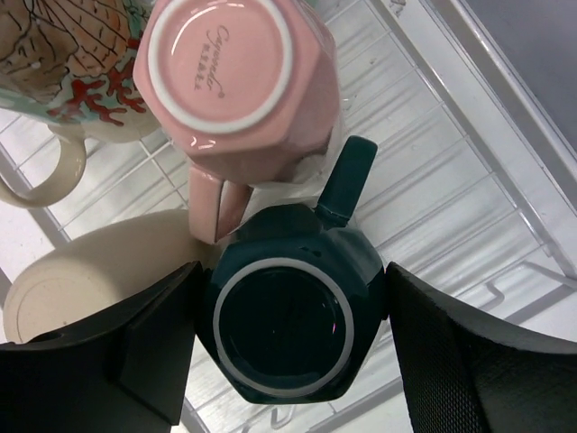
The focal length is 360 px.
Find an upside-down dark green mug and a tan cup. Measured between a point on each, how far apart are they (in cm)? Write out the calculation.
Upside-down dark green mug: at (288, 326), depth ≈ 11.5 cm
Tan cup: at (89, 280), depth ≈ 12.9 cm
Gap across the image ≈ 7.5 cm
Depth gap = 12.9 - 11.5 = 1.4 cm
Distance = sqrt(gap across the image^2 + depth gap^2) = sqrt(7.5^2 + 1.4^2) = 7.6 cm
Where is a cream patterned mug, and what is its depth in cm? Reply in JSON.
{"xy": [73, 63], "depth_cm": 14.6}
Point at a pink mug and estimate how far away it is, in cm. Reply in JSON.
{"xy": [234, 73], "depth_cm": 11.2}
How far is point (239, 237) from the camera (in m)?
0.12
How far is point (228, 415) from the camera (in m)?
0.29
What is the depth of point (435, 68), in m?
0.25
